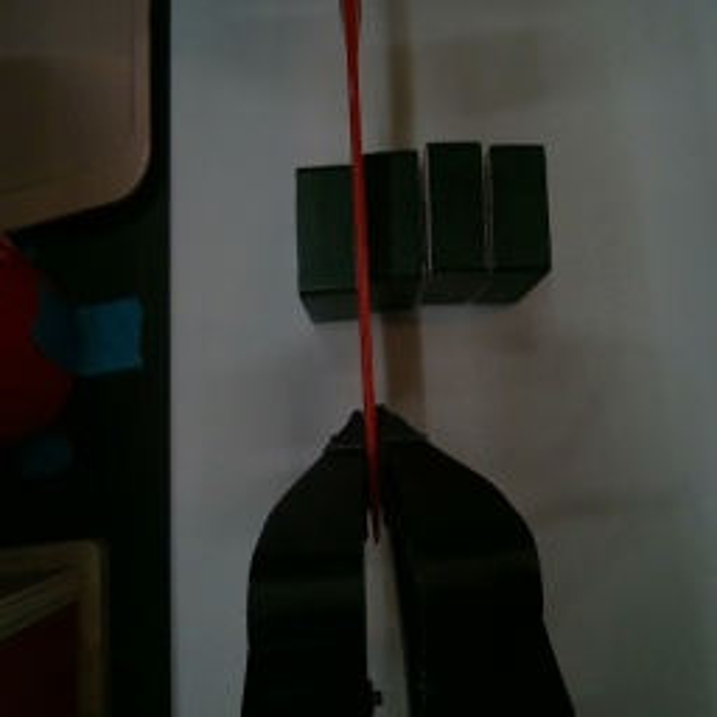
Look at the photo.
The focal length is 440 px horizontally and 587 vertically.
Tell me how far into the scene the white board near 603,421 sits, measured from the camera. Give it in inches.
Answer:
7.1
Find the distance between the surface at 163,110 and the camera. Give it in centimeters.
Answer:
20.0
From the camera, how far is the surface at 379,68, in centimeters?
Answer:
19.9
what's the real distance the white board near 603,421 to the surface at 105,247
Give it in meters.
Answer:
0.221
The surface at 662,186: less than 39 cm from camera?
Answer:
Yes.
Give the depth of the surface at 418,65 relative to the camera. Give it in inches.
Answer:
7.8
